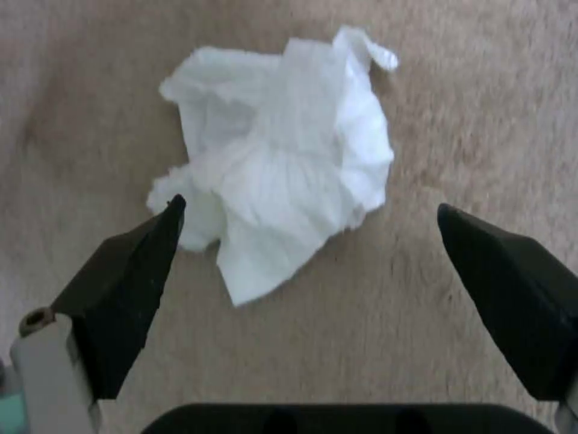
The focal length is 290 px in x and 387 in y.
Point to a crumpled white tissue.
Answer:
(277, 162)

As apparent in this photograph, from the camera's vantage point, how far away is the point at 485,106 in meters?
0.150

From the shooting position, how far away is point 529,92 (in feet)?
0.486

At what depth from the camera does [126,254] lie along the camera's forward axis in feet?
0.286

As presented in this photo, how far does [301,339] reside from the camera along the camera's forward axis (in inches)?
5.99

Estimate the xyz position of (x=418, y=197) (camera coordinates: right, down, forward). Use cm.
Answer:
(6.7, -0.8, 15.1)

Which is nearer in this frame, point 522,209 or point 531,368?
point 531,368

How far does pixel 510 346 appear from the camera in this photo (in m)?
0.084

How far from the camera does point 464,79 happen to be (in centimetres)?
15.3

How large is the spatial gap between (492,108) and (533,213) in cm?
4.4

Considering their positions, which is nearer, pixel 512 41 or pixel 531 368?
pixel 531 368

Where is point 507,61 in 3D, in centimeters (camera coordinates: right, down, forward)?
(11.5, -6.2, 15.2)

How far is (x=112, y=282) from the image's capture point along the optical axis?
77 mm

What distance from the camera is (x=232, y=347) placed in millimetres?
157

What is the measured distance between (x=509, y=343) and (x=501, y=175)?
86 millimetres

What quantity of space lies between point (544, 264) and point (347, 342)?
0.289ft
